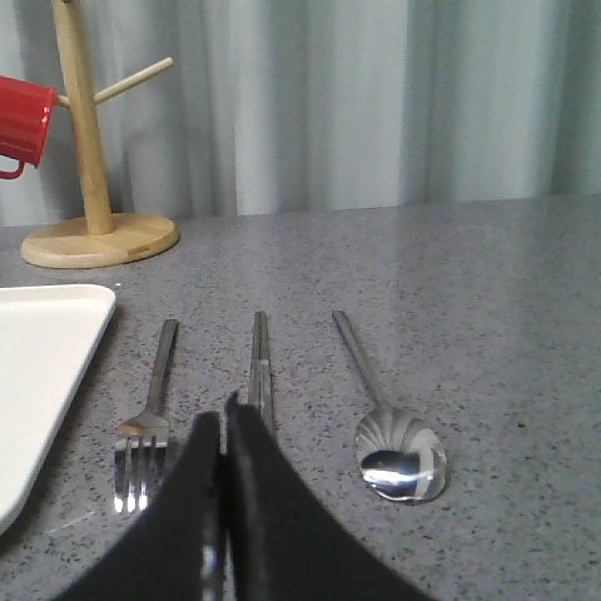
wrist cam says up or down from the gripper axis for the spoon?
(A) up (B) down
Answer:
(B)
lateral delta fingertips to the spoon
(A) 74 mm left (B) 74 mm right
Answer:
(B)
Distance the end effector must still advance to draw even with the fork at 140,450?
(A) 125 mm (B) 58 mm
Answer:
(A)
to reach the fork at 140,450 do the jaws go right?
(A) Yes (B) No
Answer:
(B)
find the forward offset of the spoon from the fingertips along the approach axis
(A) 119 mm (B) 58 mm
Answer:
(A)
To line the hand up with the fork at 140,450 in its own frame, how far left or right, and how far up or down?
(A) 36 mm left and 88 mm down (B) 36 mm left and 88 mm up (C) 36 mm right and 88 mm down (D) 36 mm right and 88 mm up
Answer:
(A)
